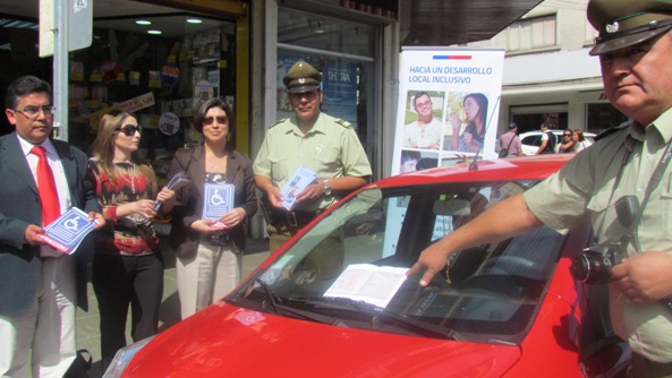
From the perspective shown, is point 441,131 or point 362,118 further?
point 362,118

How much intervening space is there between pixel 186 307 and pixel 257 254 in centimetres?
354

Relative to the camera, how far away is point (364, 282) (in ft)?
8.81

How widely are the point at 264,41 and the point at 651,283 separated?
7.00 m

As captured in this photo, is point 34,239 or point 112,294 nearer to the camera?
point 34,239

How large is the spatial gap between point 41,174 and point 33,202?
0.15 metres

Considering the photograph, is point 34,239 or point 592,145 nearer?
point 592,145

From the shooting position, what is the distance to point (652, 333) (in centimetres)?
177

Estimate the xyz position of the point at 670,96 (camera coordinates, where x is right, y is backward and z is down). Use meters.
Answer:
(1.00, -1.85, -0.28)

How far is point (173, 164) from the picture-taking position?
403cm

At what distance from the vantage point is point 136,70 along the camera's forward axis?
862cm

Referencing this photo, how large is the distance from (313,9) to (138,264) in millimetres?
5898

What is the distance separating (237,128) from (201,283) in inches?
174

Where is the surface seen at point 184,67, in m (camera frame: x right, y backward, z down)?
(-2.15, -8.65, -1.73)

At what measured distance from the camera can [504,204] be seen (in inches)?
91.7

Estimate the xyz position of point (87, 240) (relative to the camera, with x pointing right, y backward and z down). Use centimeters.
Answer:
(-144, -352, 30)

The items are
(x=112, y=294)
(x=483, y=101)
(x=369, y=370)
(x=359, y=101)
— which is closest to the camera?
(x=369, y=370)

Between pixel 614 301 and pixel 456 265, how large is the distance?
0.86 meters

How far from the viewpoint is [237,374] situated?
2.14 m

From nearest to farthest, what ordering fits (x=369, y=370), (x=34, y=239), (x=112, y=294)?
(x=369, y=370) → (x=34, y=239) → (x=112, y=294)

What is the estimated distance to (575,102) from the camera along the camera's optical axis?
27766 mm

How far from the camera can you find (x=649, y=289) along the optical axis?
171cm

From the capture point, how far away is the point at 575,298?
225cm
